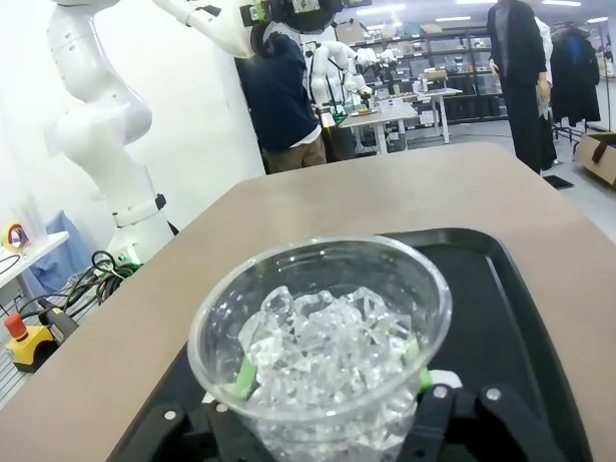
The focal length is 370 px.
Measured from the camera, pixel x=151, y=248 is 0.716 m away.
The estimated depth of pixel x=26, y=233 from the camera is 0.879 m.
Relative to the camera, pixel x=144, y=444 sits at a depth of 0.081 m.
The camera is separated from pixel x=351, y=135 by 2.972 m.
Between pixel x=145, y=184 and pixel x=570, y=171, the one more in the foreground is pixel x=145, y=184.
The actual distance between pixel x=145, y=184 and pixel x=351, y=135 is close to 2.470 m.
